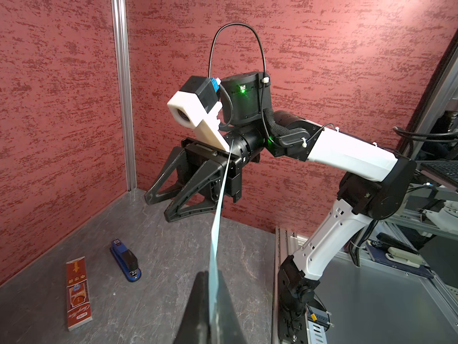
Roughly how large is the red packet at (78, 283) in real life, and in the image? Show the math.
Real size ≈ 18.6 cm
Edge pixels: (77, 258), (80, 325)
Size in the image = sqrt((80 - 77)^2 + (325 - 258)^2) = 67 px
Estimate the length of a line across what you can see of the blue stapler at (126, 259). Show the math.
Real size ≈ 14.6 cm
Edge pixels: (114, 239), (138, 278)
Size in the image = sqrt((138 - 114)^2 + (278 - 239)^2) = 46 px
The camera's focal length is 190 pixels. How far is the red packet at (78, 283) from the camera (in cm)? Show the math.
Depth = focal length * real size / size in the image = 190 * 18.6 / 67 = 52.7 cm
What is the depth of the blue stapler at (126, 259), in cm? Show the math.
Depth = focal length * real size / size in the image = 190 * 14.6 / 46 = 60.3 cm
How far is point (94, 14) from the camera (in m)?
0.631
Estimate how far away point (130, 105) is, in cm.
85.0
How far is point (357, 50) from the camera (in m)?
0.562
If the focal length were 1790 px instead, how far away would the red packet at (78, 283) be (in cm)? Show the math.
Depth = focal length * real size / size in the image = 1790 * 18.6 / 67 = 496.9 cm
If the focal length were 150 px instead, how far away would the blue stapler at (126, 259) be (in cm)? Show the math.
Depth = focal length * real size / size in the image = 150 * 14.6 / 46 = 47.6 cm
